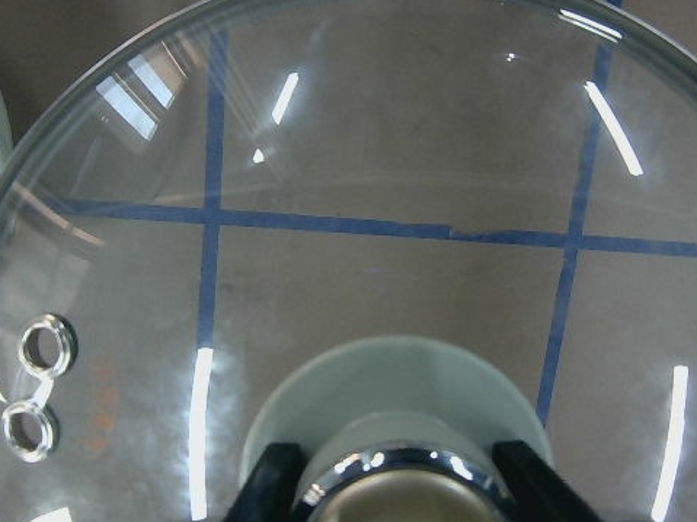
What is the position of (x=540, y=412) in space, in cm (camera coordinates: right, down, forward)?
(13.5, 10.6, 48.0)

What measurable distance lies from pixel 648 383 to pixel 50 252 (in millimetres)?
347

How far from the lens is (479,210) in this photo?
1.446 feet

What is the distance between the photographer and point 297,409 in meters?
0.147

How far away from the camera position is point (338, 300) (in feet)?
1.364

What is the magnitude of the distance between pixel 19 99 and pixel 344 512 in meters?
0.356

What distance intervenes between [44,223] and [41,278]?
0.017 meters

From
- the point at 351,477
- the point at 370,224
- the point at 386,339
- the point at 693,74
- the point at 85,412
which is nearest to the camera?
the point at 351,477

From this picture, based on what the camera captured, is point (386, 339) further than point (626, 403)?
No

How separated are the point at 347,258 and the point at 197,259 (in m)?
0.106

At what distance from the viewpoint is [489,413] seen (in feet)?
0.485

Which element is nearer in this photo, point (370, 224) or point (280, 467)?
point (280, 467)

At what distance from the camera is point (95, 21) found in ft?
1.239

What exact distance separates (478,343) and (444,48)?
302mm

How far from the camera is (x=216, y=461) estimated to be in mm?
232

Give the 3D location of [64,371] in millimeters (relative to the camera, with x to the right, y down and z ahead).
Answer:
(-85, 33, 203)

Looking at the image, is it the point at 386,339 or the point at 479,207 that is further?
the point at 479,207

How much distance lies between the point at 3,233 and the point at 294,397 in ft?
0.333

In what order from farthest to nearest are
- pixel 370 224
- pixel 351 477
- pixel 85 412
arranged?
pixel 370 224, pixel 85 412, pixel 351 477

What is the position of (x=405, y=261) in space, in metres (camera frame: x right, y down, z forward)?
(0.036, 0.000, 0.428)

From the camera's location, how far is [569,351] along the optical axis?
0.451 meters

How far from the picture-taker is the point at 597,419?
443mm

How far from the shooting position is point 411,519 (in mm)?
120
